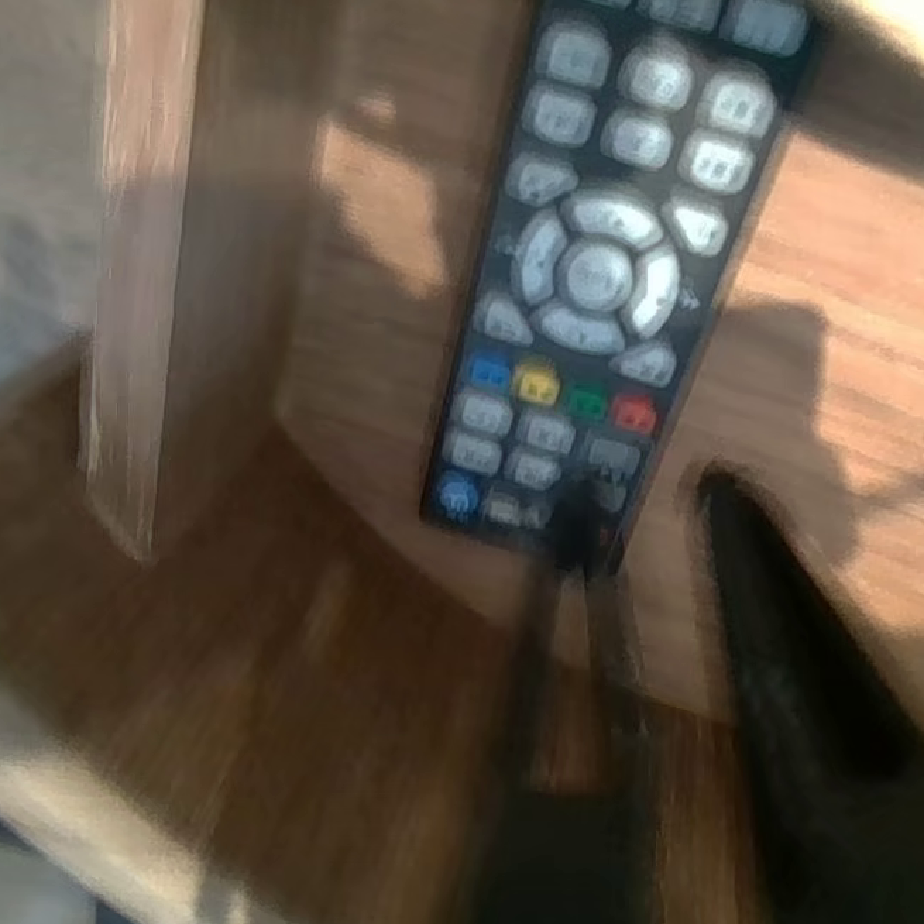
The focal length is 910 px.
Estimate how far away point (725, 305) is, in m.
0.188
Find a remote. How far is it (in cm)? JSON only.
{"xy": [669, 43], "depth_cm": 15.1}
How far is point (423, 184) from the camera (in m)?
0.181
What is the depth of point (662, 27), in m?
0.150
